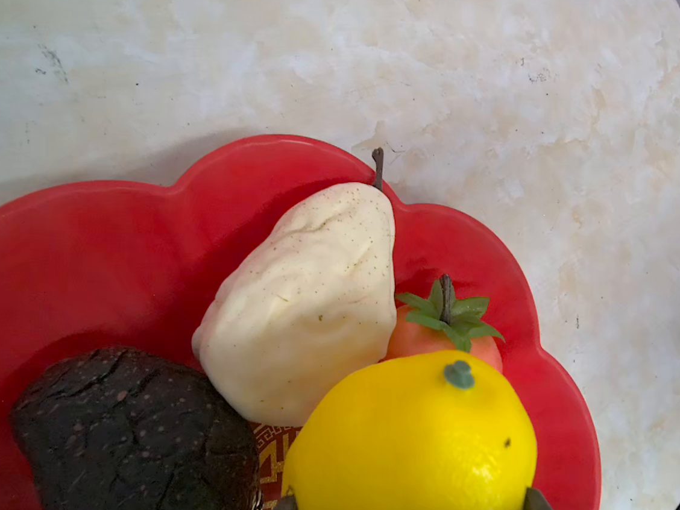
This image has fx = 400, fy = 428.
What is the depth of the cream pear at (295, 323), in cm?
13.7
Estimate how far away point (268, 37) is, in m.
0.223
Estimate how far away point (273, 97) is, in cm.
21.6
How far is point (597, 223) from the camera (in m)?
0.302
